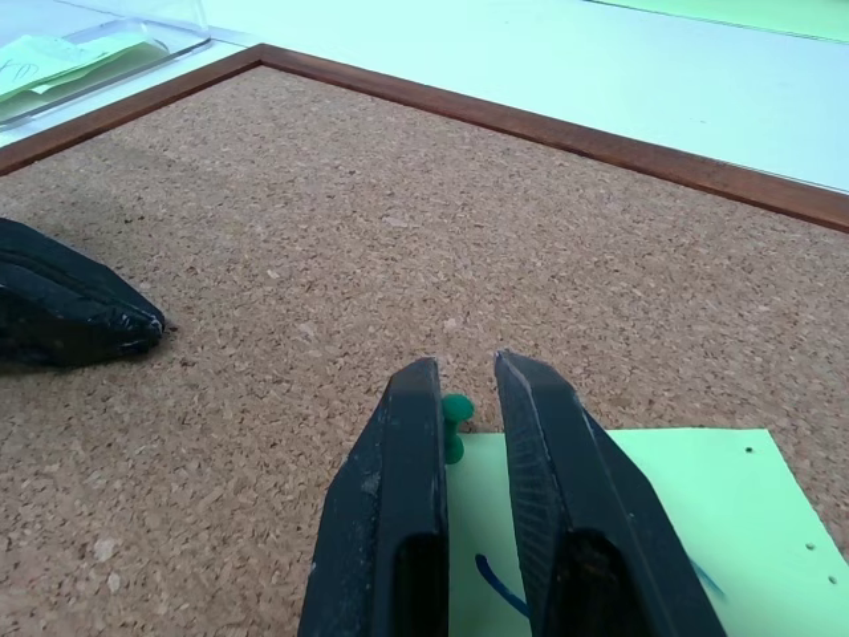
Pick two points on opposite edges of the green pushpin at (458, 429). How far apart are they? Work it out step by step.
Actual size: about 1.5 cm
Endpoints: (458, 393), (458, 462)
Size in pixels = 462 - 393 = 69 px
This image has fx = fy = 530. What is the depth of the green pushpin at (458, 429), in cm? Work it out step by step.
Distance = focal length * actual size / size in pixels = 530 * 1.5 / 69 = 11.5 cm
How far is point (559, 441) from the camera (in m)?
0.071
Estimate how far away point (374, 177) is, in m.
0.182
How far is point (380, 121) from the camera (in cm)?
21.3
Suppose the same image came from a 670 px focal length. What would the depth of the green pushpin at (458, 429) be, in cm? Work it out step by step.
Distance = focal length * actual size / size in pixels = 670 * 1.5 / 69 = 14.6 cm
